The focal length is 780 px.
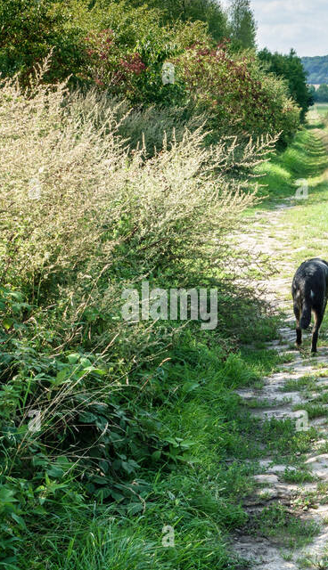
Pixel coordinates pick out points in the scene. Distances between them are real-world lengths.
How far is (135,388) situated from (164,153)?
4.01m

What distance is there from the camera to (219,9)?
4822cm

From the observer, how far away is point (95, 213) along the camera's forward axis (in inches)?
245

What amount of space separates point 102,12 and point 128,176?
662 inches

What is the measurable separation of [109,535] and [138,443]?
4.37 ft

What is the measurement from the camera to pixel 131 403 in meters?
5.60

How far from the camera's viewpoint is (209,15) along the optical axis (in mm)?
41619

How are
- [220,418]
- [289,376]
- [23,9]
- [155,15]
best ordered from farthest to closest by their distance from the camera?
1. [155,15]
2. [23,9]
3. [289,376]
4. [220,418]

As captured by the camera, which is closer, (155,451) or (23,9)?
(155,451)

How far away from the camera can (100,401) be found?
508 centimetres

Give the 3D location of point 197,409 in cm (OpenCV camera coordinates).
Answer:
(27, 101, 623)

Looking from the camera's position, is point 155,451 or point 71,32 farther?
point 71,32

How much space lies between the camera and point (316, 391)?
7156mm

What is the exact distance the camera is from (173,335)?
689 cm

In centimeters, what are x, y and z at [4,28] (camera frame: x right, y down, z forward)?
(-323, -517, 1629)

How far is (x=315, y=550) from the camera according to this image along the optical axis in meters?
4.53

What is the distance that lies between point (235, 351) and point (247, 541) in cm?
366

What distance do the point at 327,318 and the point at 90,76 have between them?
10.7 m

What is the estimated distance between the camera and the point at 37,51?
1646 centimetres

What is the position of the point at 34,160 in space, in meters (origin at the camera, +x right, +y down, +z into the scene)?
(-0.96, -0.91, 5.86)

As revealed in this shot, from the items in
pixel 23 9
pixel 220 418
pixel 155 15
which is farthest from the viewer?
pixel 155 15

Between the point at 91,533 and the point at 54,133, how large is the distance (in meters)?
3.77

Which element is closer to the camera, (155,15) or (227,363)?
(227,363)
